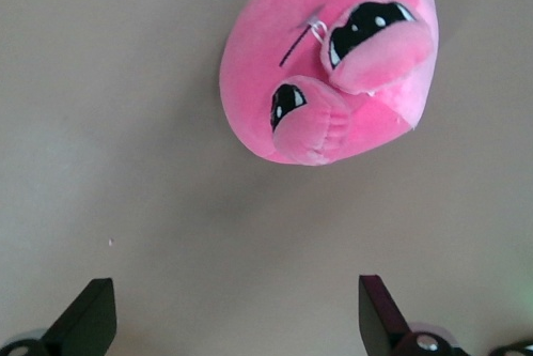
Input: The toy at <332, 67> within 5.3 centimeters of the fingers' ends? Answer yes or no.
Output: No
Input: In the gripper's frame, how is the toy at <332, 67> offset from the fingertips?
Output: Right by 4.9 centimeters, up by 8.8 centimeters and forward by 7.9 centimeters
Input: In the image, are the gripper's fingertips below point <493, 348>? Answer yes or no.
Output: No
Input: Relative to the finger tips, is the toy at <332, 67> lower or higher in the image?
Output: Higher
